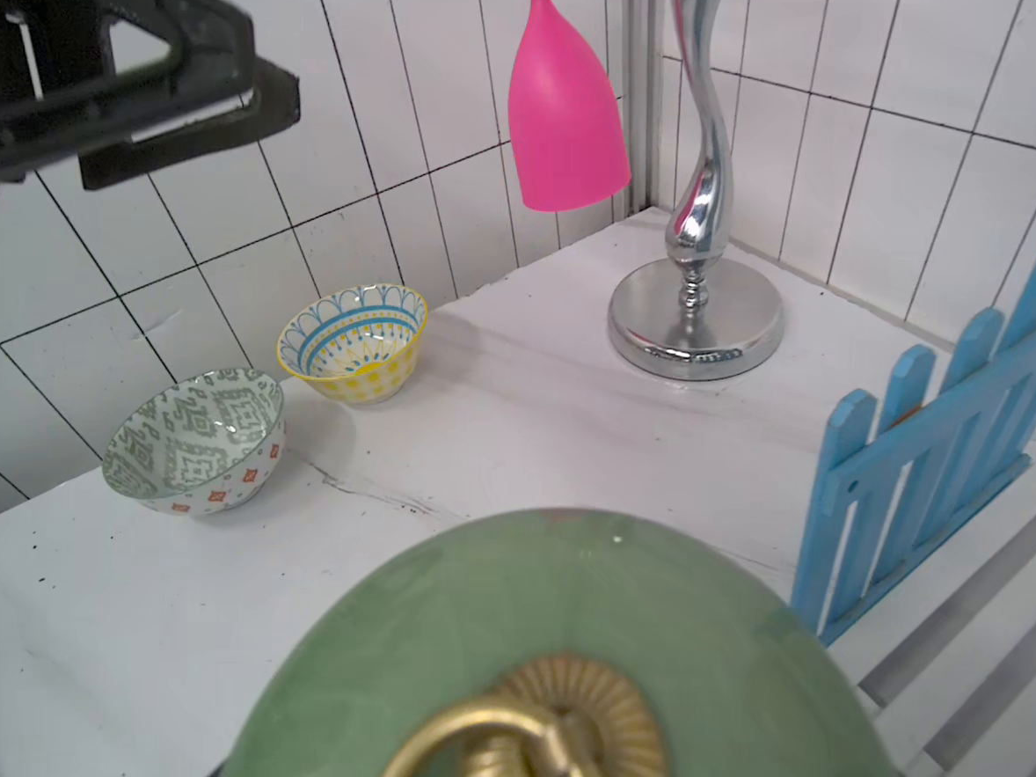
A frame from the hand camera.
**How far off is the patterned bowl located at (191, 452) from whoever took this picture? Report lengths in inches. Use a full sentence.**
From the lens, the patterned bowl located at (191, 452) is about 17.9 in away.

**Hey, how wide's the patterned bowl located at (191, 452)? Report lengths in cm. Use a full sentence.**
The real-world width of the patterned bowl located at (191, 452) is close to 12.6 cm.

